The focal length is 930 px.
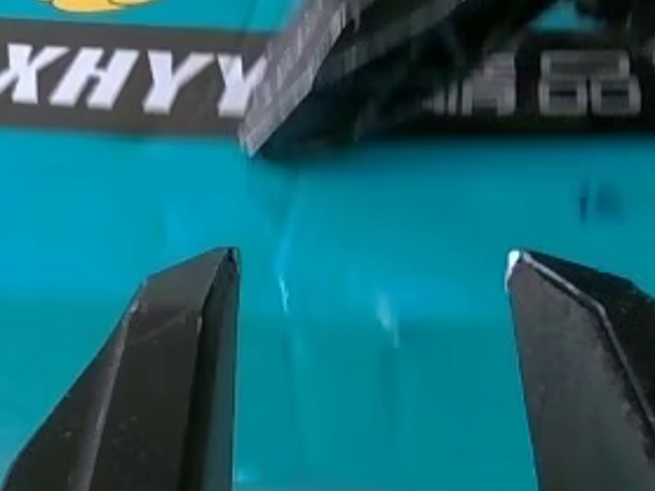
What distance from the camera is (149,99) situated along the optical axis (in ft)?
0.54

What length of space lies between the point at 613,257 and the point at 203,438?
0.261 ft

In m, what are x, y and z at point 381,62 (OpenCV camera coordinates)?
(0.008, -0.028, 0.141)

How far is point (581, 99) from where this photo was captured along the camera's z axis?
0.15m

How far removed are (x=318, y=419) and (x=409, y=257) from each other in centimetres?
2.9

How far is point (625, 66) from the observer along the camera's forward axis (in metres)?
0.16

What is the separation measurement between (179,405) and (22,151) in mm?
99

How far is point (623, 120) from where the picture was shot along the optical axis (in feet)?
0.49

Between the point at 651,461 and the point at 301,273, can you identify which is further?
the point at 301,273

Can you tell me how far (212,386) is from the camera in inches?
2.87

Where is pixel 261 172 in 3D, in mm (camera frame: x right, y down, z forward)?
(-10, -12, 147)

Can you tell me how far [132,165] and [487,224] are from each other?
0.189 feet

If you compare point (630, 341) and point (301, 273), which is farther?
point (301, 273)

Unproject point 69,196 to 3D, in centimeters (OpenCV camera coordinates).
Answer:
(-4.1, -0.8, 14.5)

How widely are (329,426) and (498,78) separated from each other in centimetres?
6.6

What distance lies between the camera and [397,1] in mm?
139

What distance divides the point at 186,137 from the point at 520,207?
0.06 metres

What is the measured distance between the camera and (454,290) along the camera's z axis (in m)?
0.13

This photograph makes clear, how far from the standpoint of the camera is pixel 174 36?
7.07 inches

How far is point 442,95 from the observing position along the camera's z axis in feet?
0.52
